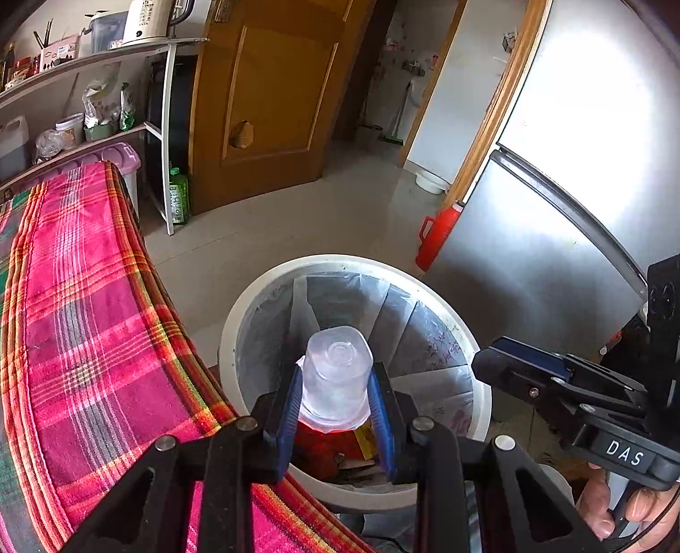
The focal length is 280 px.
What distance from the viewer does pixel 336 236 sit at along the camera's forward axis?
119.8 cm

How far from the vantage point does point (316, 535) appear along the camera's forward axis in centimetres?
8.0

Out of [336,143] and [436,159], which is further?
[336,143]

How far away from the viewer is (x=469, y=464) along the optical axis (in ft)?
0.192

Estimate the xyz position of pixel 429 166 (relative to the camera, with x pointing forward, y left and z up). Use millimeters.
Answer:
(2199, -778, 967)

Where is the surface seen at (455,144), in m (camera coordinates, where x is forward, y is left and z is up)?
(1.964, -0.952, 1.109)

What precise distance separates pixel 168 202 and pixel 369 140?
8.319ft

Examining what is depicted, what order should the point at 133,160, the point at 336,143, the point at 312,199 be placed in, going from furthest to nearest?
1. the point at 336,143
2. the point at 312,199
3. the point at 133,160

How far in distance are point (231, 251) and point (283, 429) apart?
96.8cm

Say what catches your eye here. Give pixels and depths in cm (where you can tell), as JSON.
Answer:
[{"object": "white bin", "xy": [247, 305], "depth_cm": 21.4}, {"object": "plaid tablecloth", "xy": [68, 328]}]

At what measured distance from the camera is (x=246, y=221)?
1.106 meters

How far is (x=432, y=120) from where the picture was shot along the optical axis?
1985 mm

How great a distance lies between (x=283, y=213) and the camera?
48.14 inches

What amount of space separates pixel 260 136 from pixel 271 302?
106.3cm

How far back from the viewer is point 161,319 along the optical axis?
139 millimetres

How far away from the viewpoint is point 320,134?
132.9 cm

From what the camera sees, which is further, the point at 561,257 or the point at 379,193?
the point at 379,193

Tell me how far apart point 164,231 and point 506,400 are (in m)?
1.328
